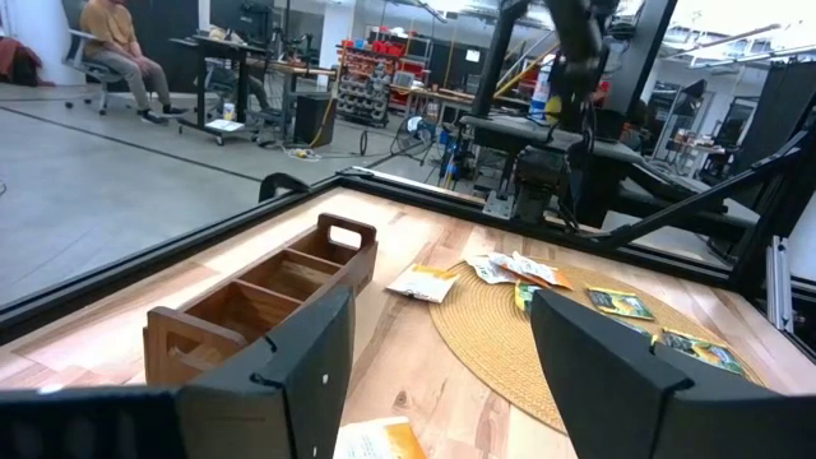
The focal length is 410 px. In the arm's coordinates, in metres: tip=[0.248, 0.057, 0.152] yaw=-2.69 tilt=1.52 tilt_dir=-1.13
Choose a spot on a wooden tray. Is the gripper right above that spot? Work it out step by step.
Wooden tray: at (260, 300)
Where the gripper would land: below the image
Offset right in the image ≈ -0.117 m
Offset up in the image ≈ 0.219 m
Image right, in the arm's axes = (cos(yaw), sin(yaw)) = (cos(-2.69), sin(-2.69)) = (-0.900, -0.436)
Image up, in the arm's axes = (-sin(yaw), cos(yaw)) = (0.436, -0.900)
Move = offset right × image right + offset up × image up = -0.117 × (-0.900, -0.436) + 0.219 × (0.436, -0.900) = (0.201, -0.146) m
Target = tip + move = (0.248, 0.057) + (0.201, -0.146) = (0.449, -0.089) m
Distance to move = √(0.201² + (-0.146)²) = 0.248 m
Lined up (within 0.02 m)? 0.248 ≥ 0.02, so no
